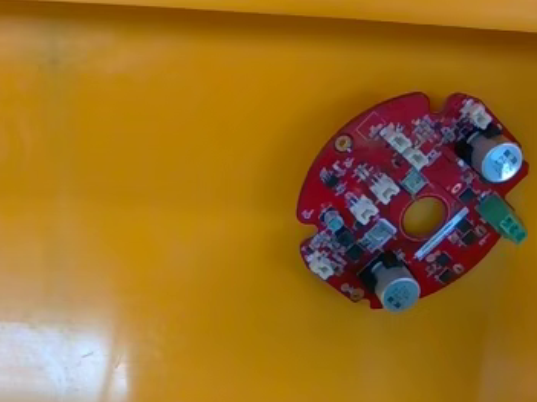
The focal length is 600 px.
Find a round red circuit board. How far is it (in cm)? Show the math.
Pixel: (361, 193)
Opposite edges: (305, 260), (511, 134)
Span in the image = √((511 - 305)² + (260 - 134)²) = 241 px
True span ≈ 9.0 cm
Distance from the camera = focal length × true span / span in the image = 600 × 9.0 / 241 = 22.4 cm
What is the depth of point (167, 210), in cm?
24.1
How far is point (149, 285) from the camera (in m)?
0.251
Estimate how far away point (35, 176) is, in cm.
23.4
